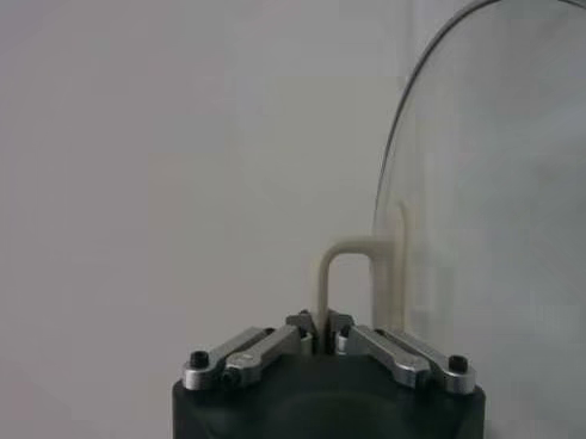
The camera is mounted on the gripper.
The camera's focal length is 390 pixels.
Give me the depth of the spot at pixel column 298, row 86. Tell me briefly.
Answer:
About 54.2cm.
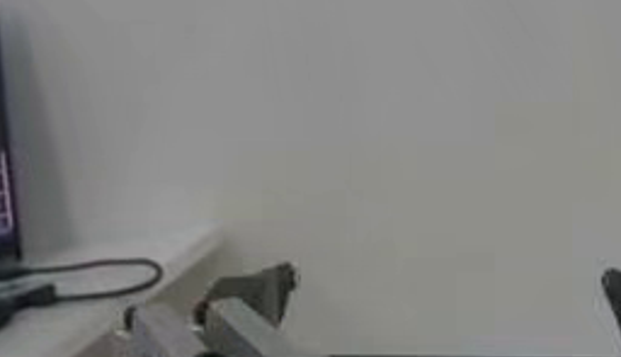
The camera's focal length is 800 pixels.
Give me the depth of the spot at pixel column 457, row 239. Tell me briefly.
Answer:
About 70.3cm.
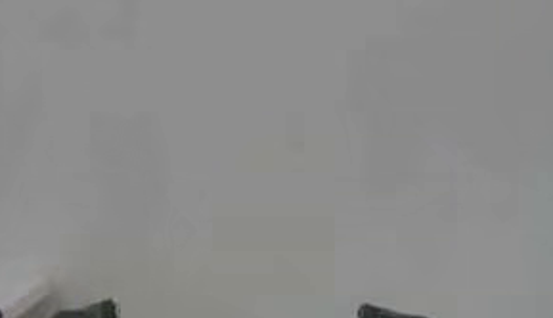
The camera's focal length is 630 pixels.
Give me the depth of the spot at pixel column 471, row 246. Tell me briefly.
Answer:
About 67.4cm.
